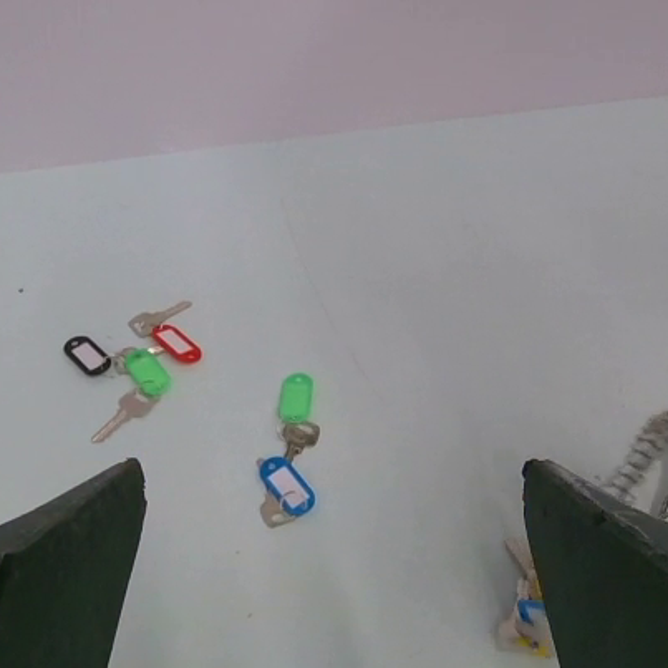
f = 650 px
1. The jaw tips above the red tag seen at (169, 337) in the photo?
No
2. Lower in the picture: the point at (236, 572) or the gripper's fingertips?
The point at (236, 572)
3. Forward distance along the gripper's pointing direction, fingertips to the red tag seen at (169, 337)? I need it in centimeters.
28.2 centimeters
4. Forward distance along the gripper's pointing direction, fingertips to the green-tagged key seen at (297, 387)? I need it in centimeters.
23.7 centimeters
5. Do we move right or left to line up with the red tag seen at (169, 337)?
Left
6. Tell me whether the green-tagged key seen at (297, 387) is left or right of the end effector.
Left
